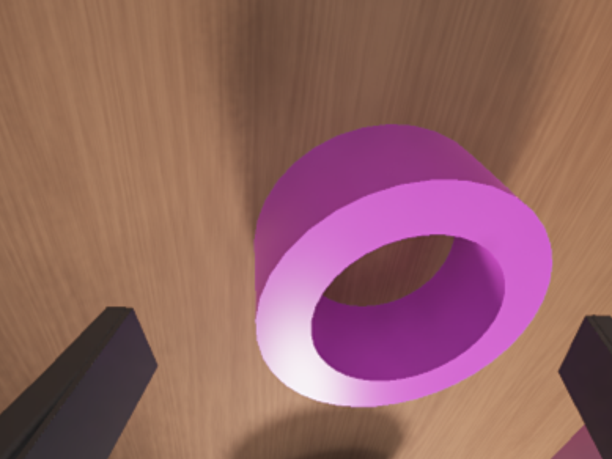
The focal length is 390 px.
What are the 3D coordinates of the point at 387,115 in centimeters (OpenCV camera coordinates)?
(3.2, -4.2, 14.8)

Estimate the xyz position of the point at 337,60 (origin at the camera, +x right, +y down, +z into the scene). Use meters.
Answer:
(0.013, -0.055, 0.137)

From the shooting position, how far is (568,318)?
22.5 cm

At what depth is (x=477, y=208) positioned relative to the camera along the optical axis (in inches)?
4.55

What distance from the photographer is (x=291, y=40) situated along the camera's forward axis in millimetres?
134

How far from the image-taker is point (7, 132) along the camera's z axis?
0.143 m

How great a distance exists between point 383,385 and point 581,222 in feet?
0.438

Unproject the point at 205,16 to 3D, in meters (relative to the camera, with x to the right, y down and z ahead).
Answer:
(-0.027, -0.061, 0.129)

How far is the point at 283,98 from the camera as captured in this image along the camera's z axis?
143 millimetres

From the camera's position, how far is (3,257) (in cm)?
16.6

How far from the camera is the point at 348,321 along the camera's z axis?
186 mm

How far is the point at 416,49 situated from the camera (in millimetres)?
137

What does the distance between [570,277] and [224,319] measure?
0.195 metres

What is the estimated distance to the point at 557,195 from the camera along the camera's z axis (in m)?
0.174
